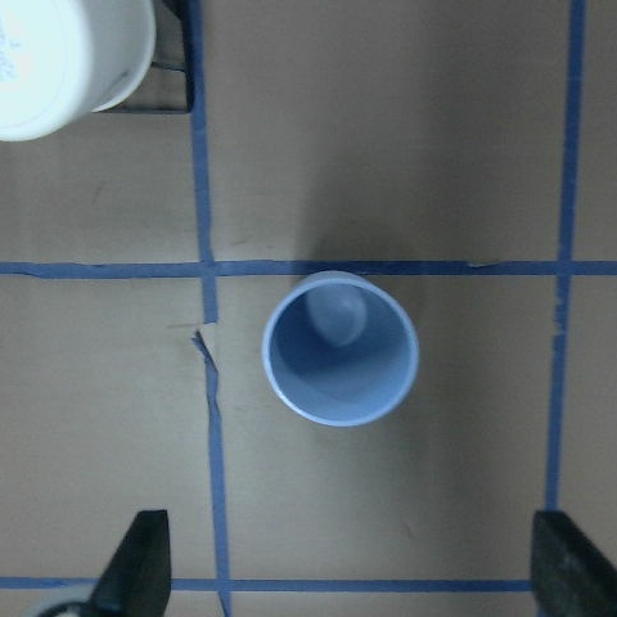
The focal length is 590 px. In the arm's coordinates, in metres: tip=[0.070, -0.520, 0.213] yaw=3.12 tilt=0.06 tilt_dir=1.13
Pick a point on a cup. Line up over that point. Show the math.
Cup: at (341, 348)
Going straight down, the gripper lands at: (327, 342)
Offset right in the picture ~ 0.008 m
Offset up in the picture ~ -0.004 m
Picture right, in the arm's axes = (cos(yaw), sin(yaw)) = (cos(3.12), sin(3.12)) = (-1.000, 0.022)
Picture up, in the arm's axes = (-sin(yaw), cos(yaw)) = (-0.022, -1.000)
Move = offset right * picture right + offset up * picture up = 0.008 * (-1.000, 0.022) + (-0.004) * (-0.022, -1.000) = (-0.008, 0.004) m
New position = tip + move = (0.070, -0.520) + (-0.008, 0.004) = (0.062, -0.516) m
Distance to move = sqrt((-0.008)**2 + 0.004**2) = 0.009 m
Lined up to begin with (within 0.02 m)? 0.009 < 0.02, so yes
